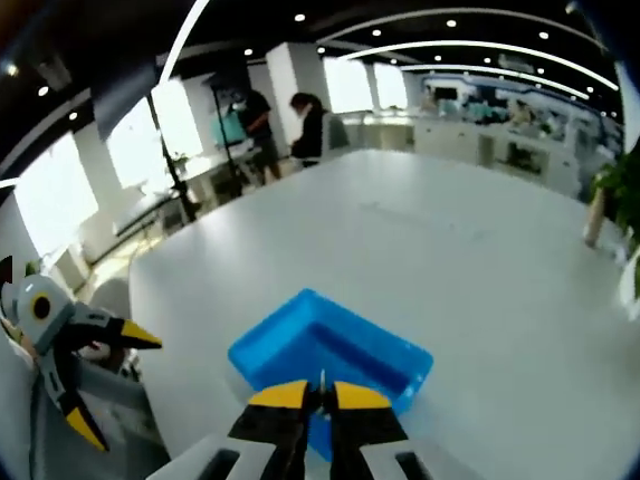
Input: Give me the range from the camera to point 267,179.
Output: Approximately 2629mm.
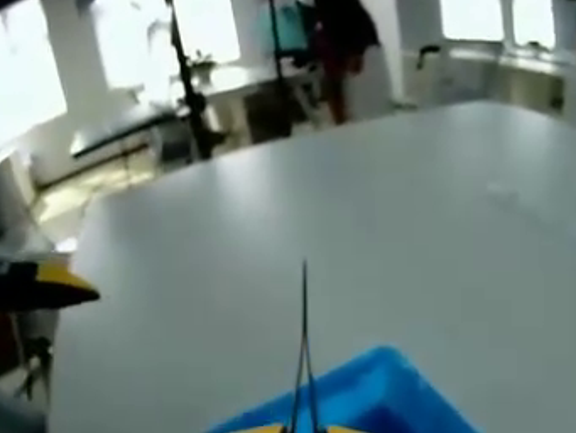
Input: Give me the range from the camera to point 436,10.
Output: Approximately 3635mm.
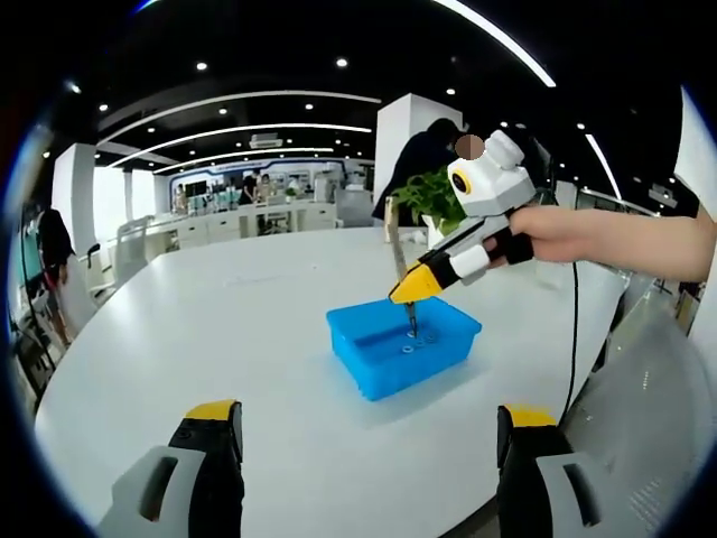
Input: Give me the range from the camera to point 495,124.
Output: Approximately 2762mm.
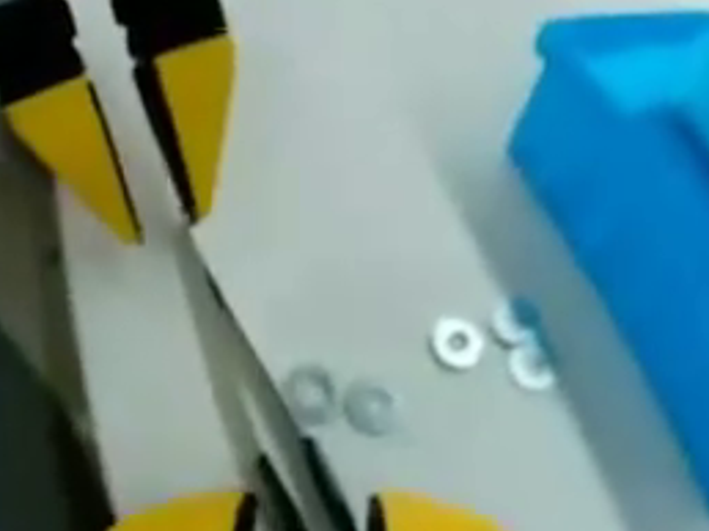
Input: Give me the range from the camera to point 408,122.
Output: Approximately 207mm.
